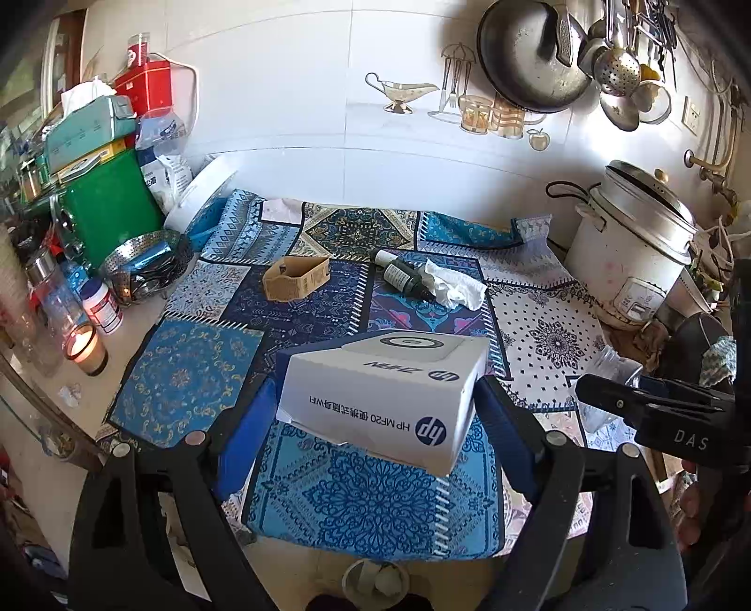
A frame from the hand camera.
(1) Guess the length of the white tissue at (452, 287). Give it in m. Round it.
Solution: About 0.10 metres
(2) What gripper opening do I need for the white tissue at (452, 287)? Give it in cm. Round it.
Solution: About 5 centimetres
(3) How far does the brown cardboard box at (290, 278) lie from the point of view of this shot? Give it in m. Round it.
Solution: About 0.40 metres
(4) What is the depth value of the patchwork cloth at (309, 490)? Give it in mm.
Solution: About 235 millimetres
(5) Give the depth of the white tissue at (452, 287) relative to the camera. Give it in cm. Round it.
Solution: About 42 centimetres
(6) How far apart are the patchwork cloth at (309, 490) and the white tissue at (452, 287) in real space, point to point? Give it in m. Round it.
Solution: About 0.33 metres
